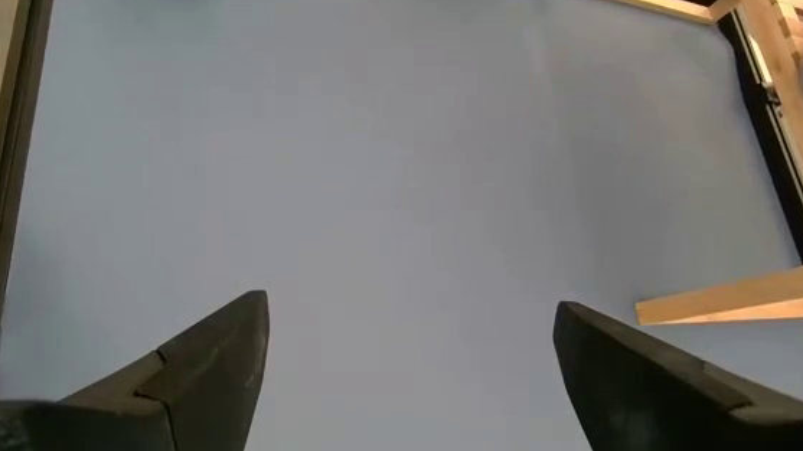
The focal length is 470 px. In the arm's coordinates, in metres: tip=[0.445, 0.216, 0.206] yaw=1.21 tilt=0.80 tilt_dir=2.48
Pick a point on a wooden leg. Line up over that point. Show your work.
Wooden leg: at (789, 294)
Going straight down, the gripper lands at: (292, 391)
Gap right in the image ≈ 0.301 m
Gap up in the image ≈ 0.058 m
Image right, in the arm's axes = (cos(yaw), sin(yaw)) = (cos(1.21), sin(1.21)) = (0.353, 0.936)
Image up, in the arm's axes = (-sin(yaw), cos(yaw)) = (-0.936, 0.353)
Move = gap right · image right + gap up · image up = 0.301 · (0.353, 0.936) + 0.058 · (-0.936, 0.353) = (0.052, 0.302) m
Target = tip + move = (0.445, 0.216) + (0.052, 0.302) = (0.497, 0.518) m
Distance to move = √(0.052² + 0.302²) = 0.306 m
Lined up already (within 0.02 m)? 0.306 ≥ 0.02, so no
